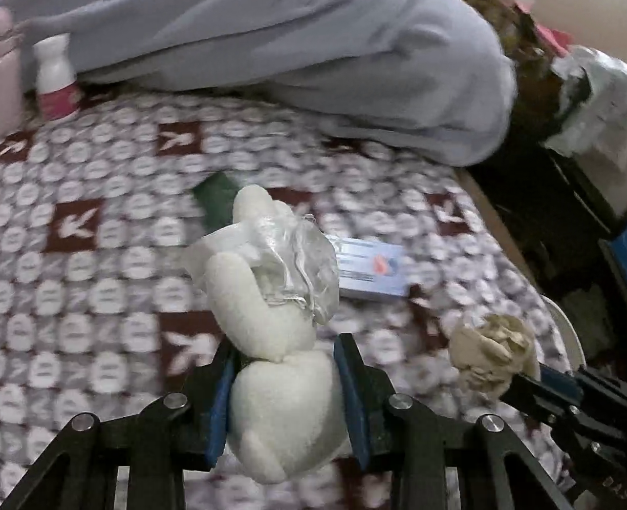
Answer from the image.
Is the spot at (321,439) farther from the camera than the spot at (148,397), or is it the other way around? the spot at (148,397)
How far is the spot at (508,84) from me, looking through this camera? 322 mm
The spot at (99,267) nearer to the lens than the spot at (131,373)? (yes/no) no
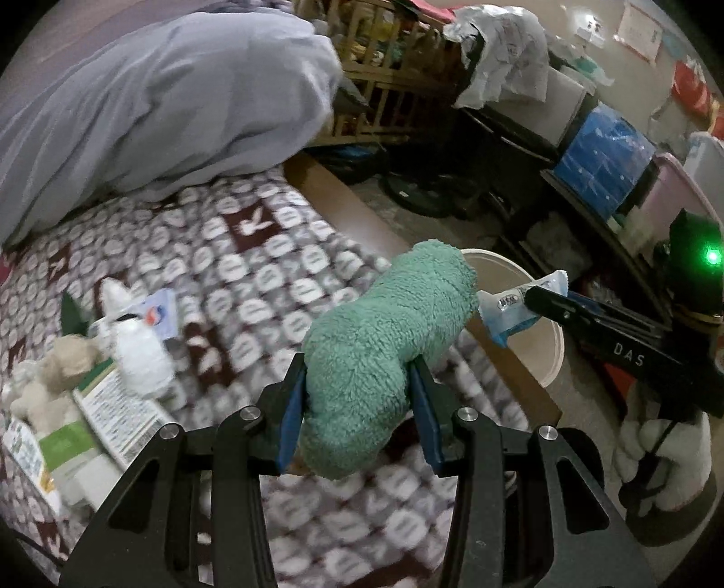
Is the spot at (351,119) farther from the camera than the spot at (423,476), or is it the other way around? the spot at (351,119)
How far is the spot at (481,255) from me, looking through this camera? 459 mm
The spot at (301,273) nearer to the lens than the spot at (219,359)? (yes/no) no
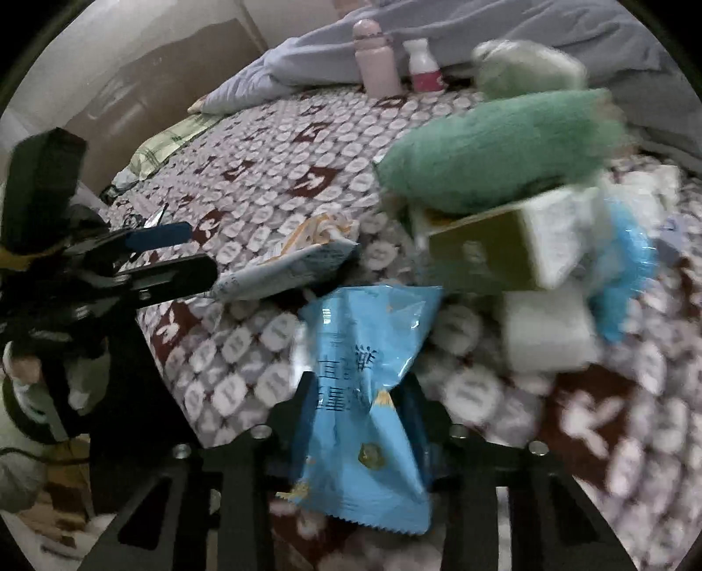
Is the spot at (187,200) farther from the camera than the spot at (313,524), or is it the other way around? the spot at (187,200)
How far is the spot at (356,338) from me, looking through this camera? 109 mm
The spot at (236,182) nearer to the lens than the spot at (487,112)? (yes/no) no
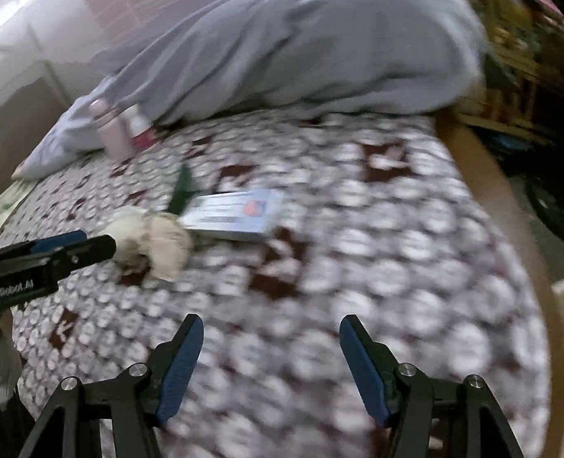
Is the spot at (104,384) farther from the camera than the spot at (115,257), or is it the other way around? the spot at (115,257)
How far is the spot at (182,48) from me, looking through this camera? 326 mm
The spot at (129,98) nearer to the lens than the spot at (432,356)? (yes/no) no
